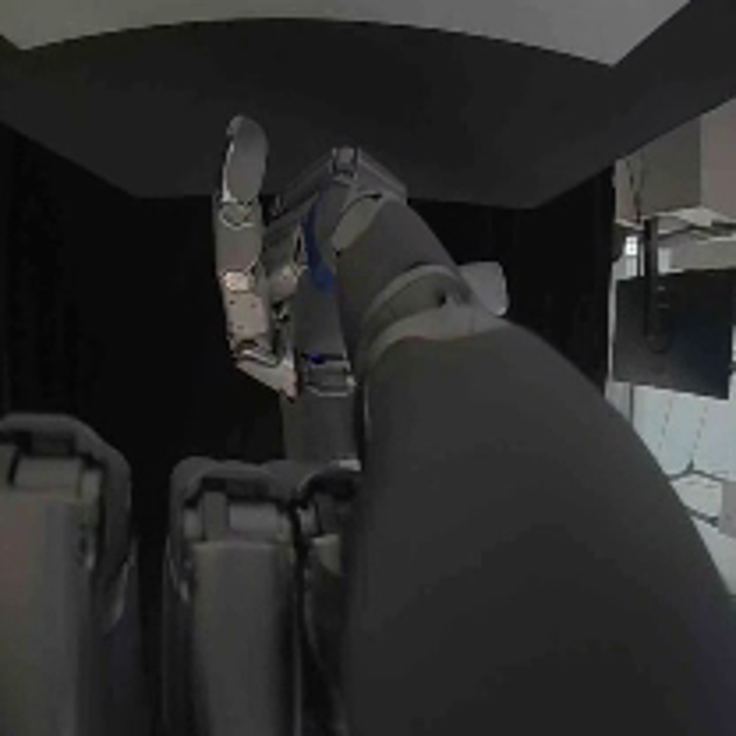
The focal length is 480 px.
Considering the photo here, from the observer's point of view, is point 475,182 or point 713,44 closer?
point 713,44

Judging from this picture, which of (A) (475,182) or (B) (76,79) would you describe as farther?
(A) (475,182)

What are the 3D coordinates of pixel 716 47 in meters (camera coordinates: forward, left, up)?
(0.217, -0.206, 0.160)

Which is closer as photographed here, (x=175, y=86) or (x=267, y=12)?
(x=267, y=12)

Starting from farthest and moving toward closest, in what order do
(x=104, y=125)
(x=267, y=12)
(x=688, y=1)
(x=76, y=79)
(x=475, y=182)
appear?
1. (x=475, y=182)
2. (x=104, y=125)
3. (x=76, y=79)
4. (x=267, y=12)
5. (x=688, y=1)

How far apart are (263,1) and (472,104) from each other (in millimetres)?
188

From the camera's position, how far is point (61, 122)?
0.361 m

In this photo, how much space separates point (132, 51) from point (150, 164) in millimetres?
248

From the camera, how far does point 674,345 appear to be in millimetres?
1377

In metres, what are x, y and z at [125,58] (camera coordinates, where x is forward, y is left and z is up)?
(0.280, 0.166, 0.171)

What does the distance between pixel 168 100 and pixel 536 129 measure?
0.312m

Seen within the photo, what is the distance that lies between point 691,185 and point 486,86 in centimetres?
126.9

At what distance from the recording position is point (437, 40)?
0.272m

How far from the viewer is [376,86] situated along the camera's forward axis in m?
0.339

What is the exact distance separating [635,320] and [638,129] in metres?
1.358

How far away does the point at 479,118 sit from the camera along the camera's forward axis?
1.240 ft

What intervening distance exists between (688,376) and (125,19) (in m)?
1.609

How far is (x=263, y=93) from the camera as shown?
0.350m

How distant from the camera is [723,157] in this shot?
1.168 m

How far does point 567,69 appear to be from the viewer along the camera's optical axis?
283 mm

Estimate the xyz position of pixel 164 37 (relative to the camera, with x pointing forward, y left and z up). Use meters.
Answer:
(0.260, 0.128, 0.167)

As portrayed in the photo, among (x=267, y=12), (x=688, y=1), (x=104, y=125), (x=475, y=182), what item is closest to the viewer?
(x=688, y=1)

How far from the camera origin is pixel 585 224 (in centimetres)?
129.2
